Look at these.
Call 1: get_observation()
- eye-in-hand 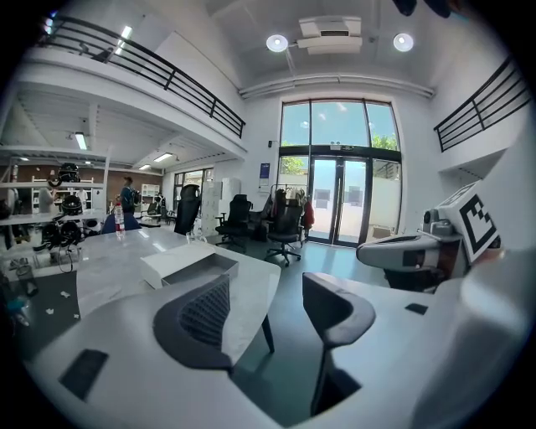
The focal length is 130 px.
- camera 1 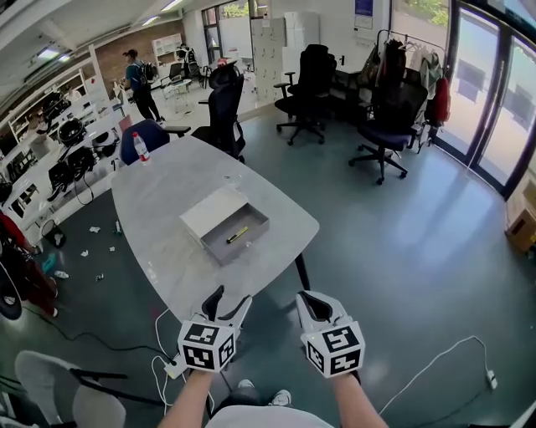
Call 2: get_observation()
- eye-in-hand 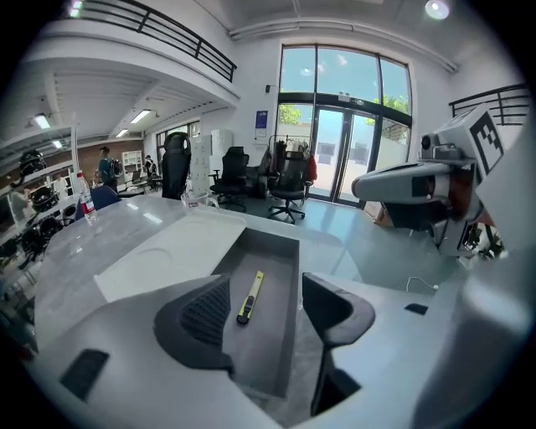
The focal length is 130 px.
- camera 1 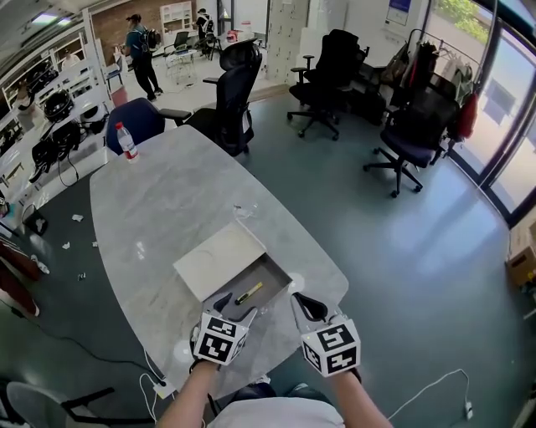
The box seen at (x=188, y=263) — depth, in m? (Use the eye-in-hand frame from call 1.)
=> 0.36
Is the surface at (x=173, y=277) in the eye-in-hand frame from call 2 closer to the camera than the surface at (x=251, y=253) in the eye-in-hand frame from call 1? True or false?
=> true
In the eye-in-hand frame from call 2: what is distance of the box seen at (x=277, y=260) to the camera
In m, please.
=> 0.27
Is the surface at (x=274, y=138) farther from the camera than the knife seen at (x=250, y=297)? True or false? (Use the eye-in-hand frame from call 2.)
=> true
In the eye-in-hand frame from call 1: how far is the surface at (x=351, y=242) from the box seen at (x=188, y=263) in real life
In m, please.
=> 3.71
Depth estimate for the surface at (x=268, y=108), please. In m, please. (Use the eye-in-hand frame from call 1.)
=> 3.41
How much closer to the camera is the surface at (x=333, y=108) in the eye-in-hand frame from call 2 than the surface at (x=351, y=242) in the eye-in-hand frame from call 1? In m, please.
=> 0.70
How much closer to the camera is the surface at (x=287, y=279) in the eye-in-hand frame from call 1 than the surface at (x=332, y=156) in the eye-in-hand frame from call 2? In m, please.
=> 1.16
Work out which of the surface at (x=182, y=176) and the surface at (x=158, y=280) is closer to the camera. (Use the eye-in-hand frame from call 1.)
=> surface at (x=158, y=280)
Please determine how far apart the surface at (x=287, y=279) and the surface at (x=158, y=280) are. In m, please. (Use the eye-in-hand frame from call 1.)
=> 1.66
